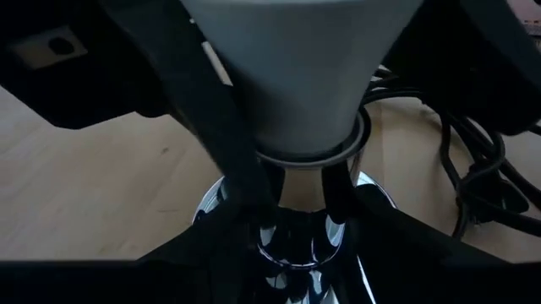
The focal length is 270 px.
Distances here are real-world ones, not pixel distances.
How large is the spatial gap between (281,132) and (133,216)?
116mm

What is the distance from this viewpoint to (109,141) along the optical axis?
195mm

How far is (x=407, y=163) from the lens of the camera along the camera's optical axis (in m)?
0.17

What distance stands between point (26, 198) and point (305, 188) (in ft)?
0.57

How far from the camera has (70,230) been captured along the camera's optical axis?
143 millimetres

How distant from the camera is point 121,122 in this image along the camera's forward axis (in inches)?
8.31

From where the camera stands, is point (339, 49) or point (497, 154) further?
point (497, 154)

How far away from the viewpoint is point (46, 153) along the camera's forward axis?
0.617ft

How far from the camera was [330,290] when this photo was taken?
0.334 feet

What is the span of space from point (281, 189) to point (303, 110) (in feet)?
0.10

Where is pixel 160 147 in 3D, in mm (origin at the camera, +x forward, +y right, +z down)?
(188, -78, -5)

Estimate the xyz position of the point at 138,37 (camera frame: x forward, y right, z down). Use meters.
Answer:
(0.052, -0.026, -0.022)

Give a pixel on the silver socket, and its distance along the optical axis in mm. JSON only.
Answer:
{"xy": [291, 245], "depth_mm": 100}

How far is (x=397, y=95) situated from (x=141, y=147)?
18.8 cm

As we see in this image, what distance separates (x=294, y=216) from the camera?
93 millimetres

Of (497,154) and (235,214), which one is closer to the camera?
(235,214)

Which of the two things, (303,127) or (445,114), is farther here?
(445,114)

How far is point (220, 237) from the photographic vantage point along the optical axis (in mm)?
67
